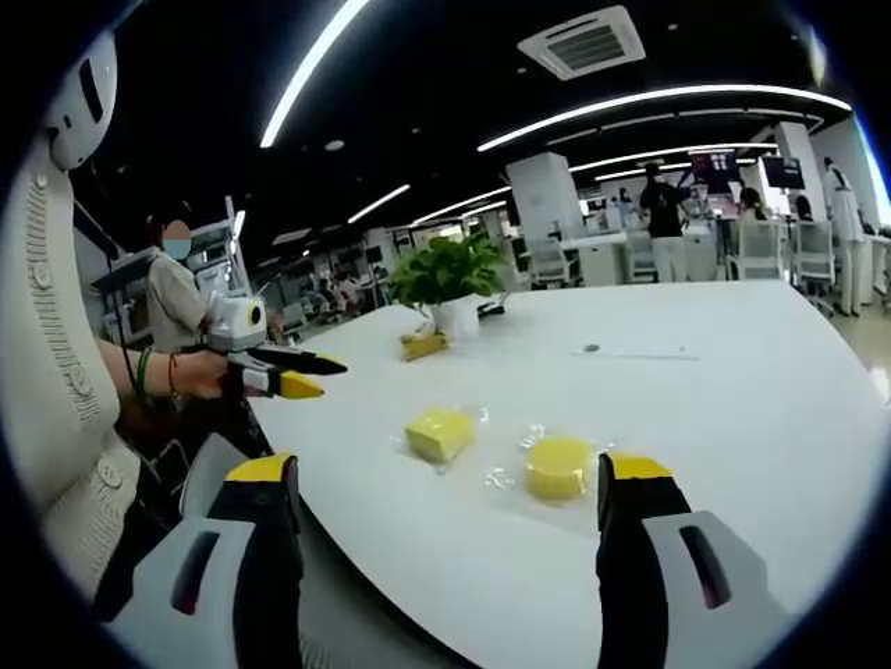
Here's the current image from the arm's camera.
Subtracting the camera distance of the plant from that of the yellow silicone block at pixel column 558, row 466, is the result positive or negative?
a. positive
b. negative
b.
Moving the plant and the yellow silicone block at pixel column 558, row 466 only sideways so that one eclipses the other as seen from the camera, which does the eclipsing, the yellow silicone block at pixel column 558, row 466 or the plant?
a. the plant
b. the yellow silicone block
b.
